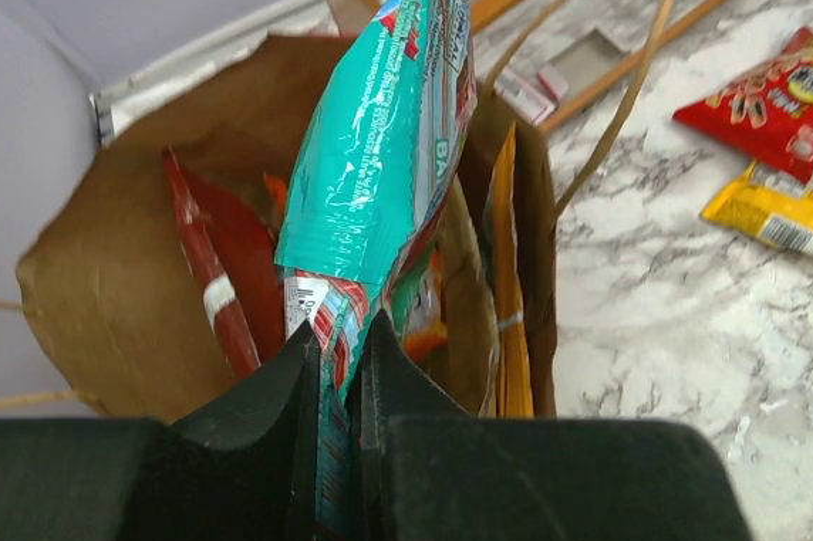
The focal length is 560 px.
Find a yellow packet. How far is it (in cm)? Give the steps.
Pixel: (763, 203)
Edges: (760, 241), (787, 175)
Apparent size = √((787 − 760)² + (241 − 175)²) = 71 px
Physical size ≈ 5.4 cm
Depth = focal length × physical size / apparent size = 560 × 5.4 / 71 = 42.6 cm
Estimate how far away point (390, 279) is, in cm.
11.7
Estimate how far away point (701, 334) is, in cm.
43.2
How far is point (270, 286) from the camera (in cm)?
34.8
